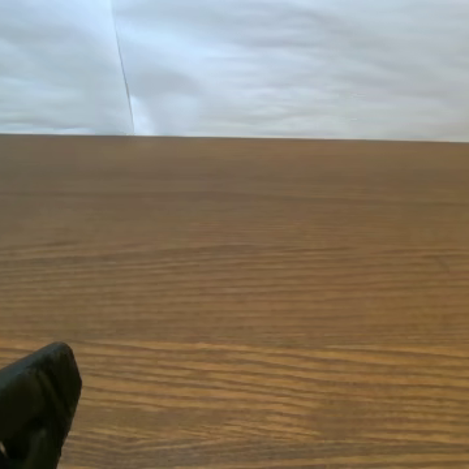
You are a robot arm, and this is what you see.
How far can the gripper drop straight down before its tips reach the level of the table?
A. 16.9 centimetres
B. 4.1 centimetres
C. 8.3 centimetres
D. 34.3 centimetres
A. 16.9 centimetres
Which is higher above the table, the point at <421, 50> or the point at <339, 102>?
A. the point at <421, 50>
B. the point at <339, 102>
A. the point at <421, 50>
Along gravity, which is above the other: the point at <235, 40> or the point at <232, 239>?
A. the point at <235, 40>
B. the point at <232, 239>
A. the point at <235, 40>
